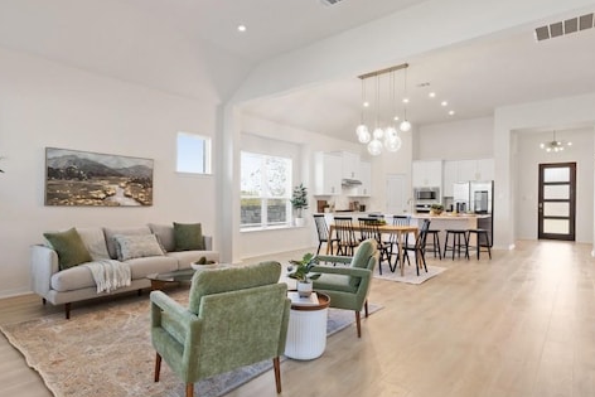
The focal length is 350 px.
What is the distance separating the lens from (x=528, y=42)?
231 inches

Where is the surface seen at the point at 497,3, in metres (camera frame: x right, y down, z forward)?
(2.08, -2.05, 3.96)

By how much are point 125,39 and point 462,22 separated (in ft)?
14.2

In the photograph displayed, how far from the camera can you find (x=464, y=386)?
8.32ft

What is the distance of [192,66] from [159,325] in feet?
15.4

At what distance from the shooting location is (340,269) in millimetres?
3476

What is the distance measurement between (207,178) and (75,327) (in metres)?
3.92

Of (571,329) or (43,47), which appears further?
(43,47)

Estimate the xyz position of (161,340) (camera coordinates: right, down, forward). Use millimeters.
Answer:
(-905, 946, 2255)

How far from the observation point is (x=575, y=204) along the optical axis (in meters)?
11.0

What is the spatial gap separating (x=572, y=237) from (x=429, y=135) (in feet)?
16.5

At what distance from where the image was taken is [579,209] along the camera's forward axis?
10.9m

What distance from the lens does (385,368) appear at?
2744 mm

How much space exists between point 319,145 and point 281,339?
7.92 metres

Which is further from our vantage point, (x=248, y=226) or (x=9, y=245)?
(x=248, y=226)

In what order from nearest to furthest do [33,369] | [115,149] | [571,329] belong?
[33,369] < [571,329] < [115,149]

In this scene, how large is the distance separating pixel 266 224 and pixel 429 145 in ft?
20.5

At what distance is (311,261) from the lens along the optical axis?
297 centimetres

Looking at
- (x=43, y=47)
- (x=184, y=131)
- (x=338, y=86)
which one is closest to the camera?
(x=43, y=47)

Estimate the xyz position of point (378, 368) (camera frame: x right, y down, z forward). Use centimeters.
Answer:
(61, 131, 274)

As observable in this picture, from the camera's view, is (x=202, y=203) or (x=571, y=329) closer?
(x=571, y=329)

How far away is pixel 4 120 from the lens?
14.1 feet

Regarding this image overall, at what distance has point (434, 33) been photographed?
4353 millimetres
